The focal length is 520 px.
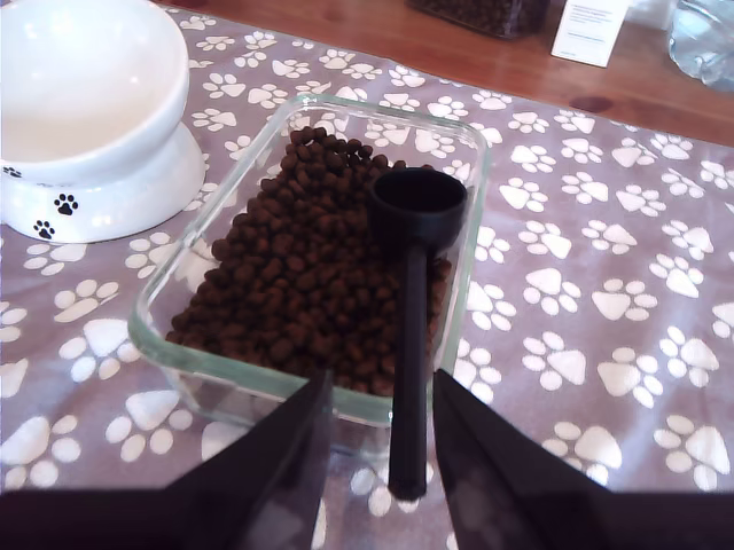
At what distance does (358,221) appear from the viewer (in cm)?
26.1

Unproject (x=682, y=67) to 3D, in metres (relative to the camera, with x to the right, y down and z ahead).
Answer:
(0.296, -0.203, 0.500)

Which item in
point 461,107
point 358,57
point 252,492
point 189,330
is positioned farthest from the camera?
point 358,57

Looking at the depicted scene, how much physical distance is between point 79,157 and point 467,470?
9.46 inches

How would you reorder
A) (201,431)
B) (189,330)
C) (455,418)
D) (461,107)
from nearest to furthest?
(455,418), (189,330), (201,431), (461,107)

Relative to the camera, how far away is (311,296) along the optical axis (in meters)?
0.224

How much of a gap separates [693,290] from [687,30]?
0.318 meters

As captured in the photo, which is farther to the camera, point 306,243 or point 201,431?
point 306,243

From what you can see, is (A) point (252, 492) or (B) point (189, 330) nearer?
(A) point (252, 492)

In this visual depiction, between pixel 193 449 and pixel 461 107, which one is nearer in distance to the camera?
pixel 193 449

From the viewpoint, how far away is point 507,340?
26.4 centimetres

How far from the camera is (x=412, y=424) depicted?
0.144 m

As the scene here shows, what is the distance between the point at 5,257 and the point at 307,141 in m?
0.173

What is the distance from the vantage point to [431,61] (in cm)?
47.7

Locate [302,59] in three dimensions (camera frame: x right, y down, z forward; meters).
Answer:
(-0.064, -0.191, 0.455)

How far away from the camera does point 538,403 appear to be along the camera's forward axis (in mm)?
241

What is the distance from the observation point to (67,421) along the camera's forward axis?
21.6 cm

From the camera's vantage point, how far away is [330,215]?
0.863ft

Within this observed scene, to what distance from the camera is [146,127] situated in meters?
0.261

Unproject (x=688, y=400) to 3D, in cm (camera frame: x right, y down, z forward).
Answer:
(14.9, 5.8, 24.8)

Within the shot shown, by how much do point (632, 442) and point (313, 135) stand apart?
0.220 m

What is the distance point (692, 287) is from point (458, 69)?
0.918 ft

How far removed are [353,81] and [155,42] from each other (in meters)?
0.169
